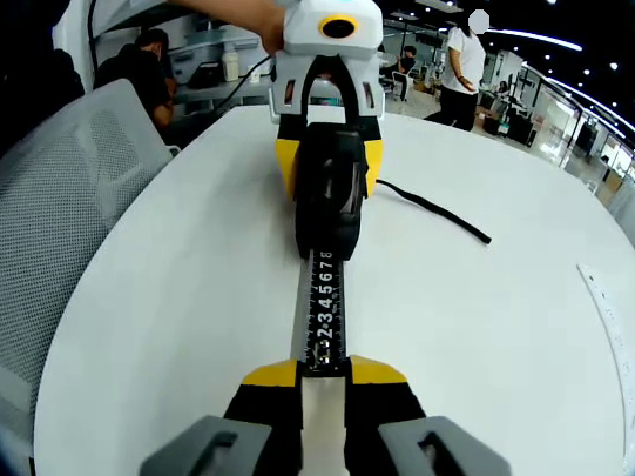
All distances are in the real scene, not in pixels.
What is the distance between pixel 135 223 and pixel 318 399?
0.238 m

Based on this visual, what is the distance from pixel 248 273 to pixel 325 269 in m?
0.060

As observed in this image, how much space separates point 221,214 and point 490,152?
53.9 centimetres

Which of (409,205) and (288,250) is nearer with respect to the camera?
(288,250)

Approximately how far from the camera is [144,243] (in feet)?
0.627

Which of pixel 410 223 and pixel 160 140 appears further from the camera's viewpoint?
pixel 160 140

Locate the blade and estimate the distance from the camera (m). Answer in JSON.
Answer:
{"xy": [323, 306], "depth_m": 0.145}

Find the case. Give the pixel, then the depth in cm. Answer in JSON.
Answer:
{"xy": [331, 203], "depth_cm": 15.7}

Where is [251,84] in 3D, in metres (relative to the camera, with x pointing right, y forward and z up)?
(-0.288, 0.894, 0.661)

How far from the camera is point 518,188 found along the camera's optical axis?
1.049 feet

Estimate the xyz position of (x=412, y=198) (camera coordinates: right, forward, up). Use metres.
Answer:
(0.100, 0.247, 0.043)

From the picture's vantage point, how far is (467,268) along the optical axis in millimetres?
190

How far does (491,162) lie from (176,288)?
0.526 metres

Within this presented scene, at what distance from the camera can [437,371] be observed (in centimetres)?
12.7

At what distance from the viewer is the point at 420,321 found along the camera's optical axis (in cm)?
15.4

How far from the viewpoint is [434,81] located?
4.210m

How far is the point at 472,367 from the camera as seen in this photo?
0.127 meters

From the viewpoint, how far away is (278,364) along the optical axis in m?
0.092

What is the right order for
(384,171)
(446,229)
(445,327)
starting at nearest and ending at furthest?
(445,327)
(446,229)
(384,171)
